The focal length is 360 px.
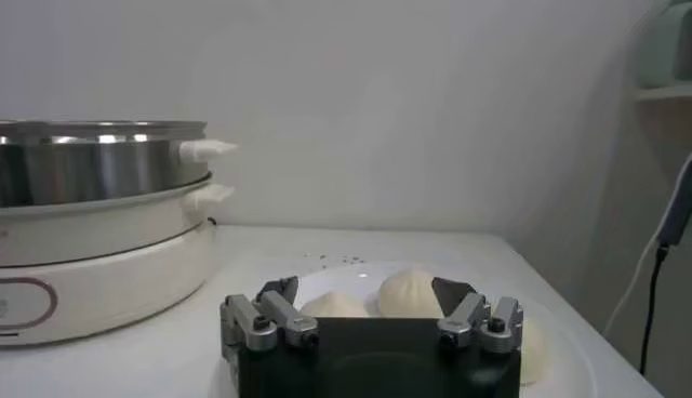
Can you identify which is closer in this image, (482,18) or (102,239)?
(102,239)

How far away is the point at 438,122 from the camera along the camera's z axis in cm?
66.4

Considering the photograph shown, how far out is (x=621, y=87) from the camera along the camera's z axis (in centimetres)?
62.2

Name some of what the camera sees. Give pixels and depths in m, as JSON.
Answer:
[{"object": "steamer", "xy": [97, 162], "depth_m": 0.324}]

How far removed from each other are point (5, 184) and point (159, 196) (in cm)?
11.6

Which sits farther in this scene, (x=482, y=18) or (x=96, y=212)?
(x=482, y=18)

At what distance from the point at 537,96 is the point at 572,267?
34.9 cm

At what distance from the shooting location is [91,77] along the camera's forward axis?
27.51 inches

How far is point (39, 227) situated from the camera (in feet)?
1.02

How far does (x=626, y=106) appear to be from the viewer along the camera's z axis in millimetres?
629

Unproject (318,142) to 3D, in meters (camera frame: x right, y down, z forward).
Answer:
(-0.061, -0.118, 0.693)

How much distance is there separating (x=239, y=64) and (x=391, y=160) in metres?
0.34

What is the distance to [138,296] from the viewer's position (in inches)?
14.91

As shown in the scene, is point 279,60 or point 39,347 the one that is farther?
point 279,60

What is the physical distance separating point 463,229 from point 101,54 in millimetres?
783

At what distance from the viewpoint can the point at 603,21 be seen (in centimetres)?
59.8

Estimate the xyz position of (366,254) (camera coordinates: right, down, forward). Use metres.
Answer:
(0.026, 0.085, 0.592)

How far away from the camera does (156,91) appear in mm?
702
